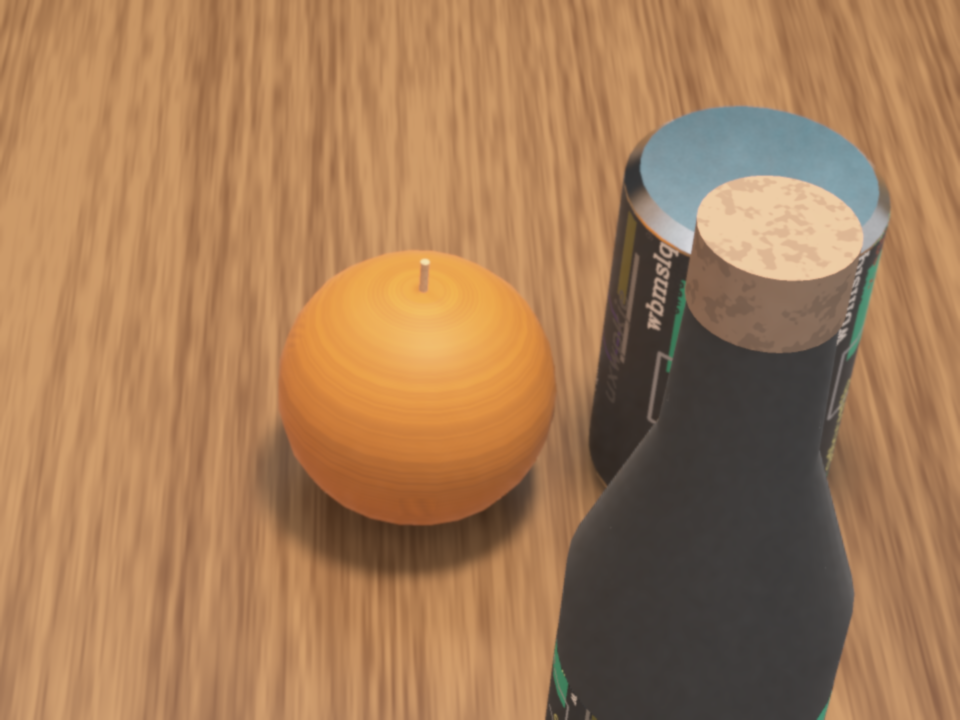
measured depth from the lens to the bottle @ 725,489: 0.422 meters
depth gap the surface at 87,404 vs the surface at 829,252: 0.291 meters
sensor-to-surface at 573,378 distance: 0.709 meters
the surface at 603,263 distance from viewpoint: 0.753 meters
